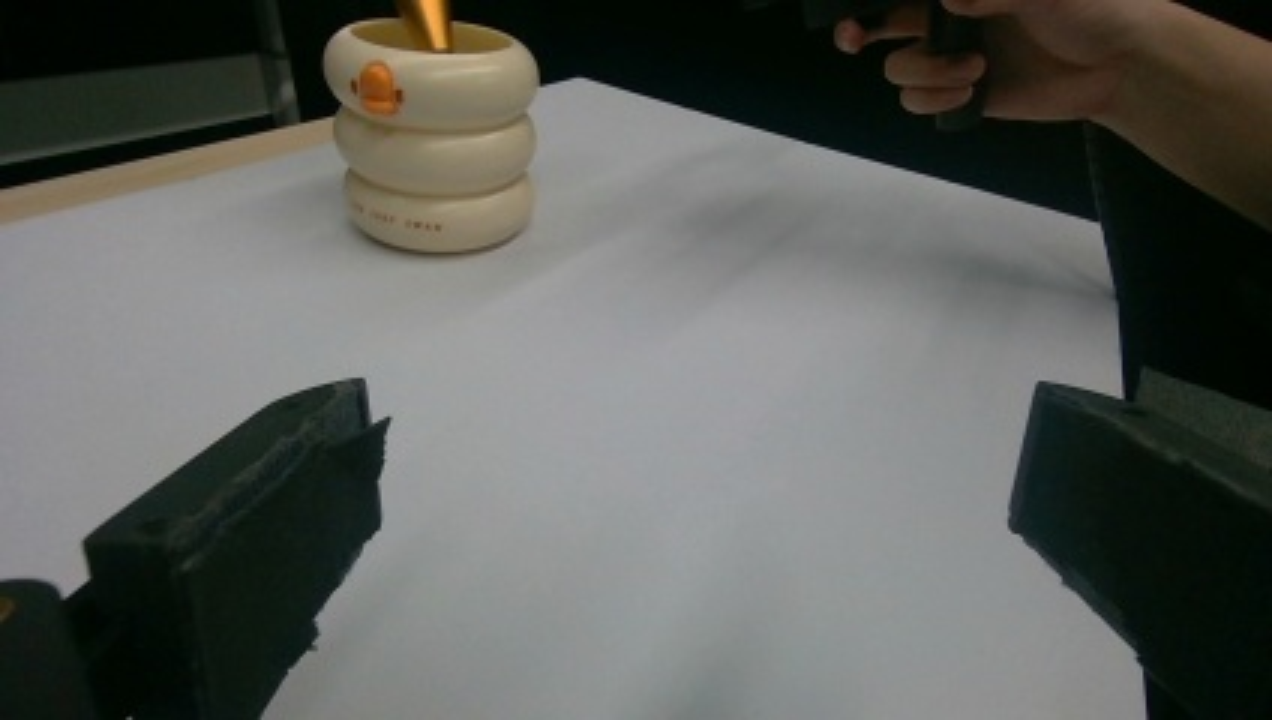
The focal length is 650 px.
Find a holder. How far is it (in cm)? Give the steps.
Pixel: (433, 133)
Opposite edges: (334, 127), (532, 127)
Size in pixels = 532 − 334 = 198 px
True size ≈ 9.6 cm
Depth = focal length × true size / size in pixels = 650 × 9.6 / 198 = 31.5 cm
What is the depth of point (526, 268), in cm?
34.5
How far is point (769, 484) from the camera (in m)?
0.240
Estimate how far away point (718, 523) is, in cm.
22.2
